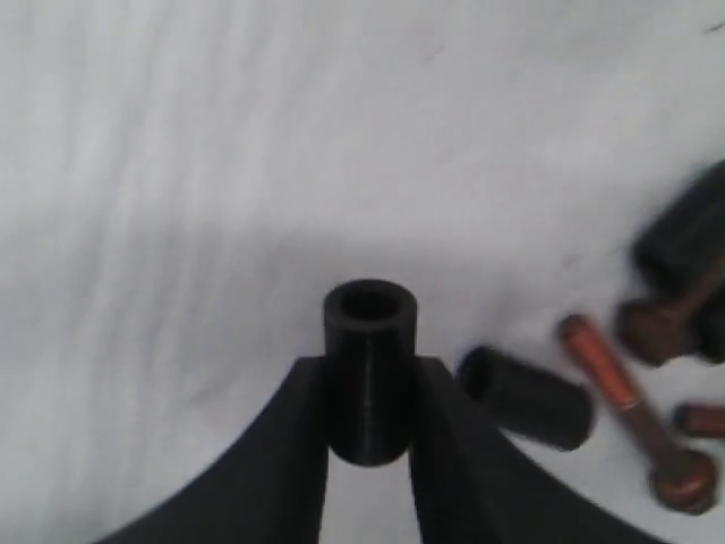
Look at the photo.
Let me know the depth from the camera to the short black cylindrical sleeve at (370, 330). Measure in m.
0.100m
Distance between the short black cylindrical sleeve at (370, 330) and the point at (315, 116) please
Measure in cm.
5.1cm
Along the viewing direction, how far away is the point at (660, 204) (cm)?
15.4cm
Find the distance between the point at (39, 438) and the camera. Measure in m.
0.119m
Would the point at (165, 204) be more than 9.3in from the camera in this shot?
no
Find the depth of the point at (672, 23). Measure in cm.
14.3cm
